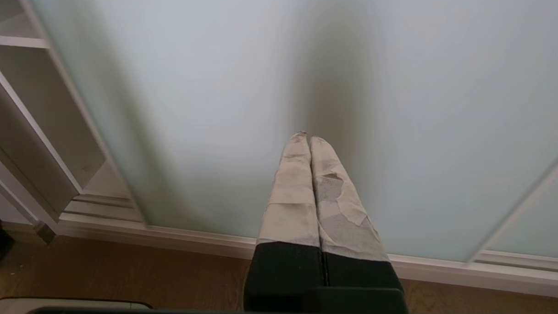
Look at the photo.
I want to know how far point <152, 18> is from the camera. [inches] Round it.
Roughly 16 inches from the viewpoint.

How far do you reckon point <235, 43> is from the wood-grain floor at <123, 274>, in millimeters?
About 699 millimeters apart.

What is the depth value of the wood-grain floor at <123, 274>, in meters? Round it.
That's 0.79 meters.

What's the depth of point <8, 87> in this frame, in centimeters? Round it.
The camera is 62 centimeters from point <8, 87>.

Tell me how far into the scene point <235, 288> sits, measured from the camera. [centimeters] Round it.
Roughly 76 centimeters from the viewpoint.

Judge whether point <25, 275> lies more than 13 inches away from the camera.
yes

